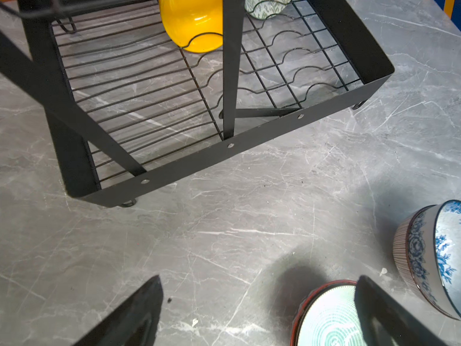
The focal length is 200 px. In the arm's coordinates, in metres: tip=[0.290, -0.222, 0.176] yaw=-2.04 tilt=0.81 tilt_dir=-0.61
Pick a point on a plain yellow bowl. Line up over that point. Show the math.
Plain yellow bowl: pixel (191, 17)
Spot straight below the gripper: (239, 263)
Offset right in the picture ~ -0.082 m
Offset up in the picture ~ 0.322 m
Picture right, in the arm's axes = (cos(yaw), sin(yaw)) = (cos(-2.04), sin(-2.04)) = (-0.452, -0.892)
Picture up, in the arm's axes = (-sin(yaw), cos(yaw)) = (0.892, -0.452)
Move = offset right * picture right + offset up * picture up = -0.082 * (-0.452, -0.892) + 0.322 * (0.892, -0.452) = (0.324, -0.072) m
Target = tip + move = (0.290, -0.222) + (0.324, -0.072) = (0.614, -0.294) m
Length of the move = sqrt(0.324**2 + (-0.072)**2) = 0.332 m
Already lined up (within 0.02 m)? 0.332 >= 0.02, so no
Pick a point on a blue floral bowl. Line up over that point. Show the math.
Blue floral bowl: pixel (449, 263)
Spot straight below the gripper: (239, 263)
Offset right in the picture ~ 0.267 m
Offset up in the picture ~ -0.002 m
Picture right, in the arm's axes = (cos(yaw), sin(yaw)) = (cos(-2.04), sin(-2.04)) = (-0.452, -0.892)
Picture up, in the arm's axes = (-sin(yaw), cos(yaw)) = (0.892, -0.452)
Move = offset right * picture right + offset up * picture up = 0.267 * (-0.452, -0.892) + (-0.002) * (0.892, -0.452) = (-0.122, -0.237) m
Target = tip + move = (0.290, -0.222) + (-0.122, -0.237) = (0.168, -0.459) m
Length of the move = sqrt((-0.122)**2 + (-0.237)**2) = 0.267 m
Already lined up (within 0.02 m)? 0.267 >= 0.02, so no
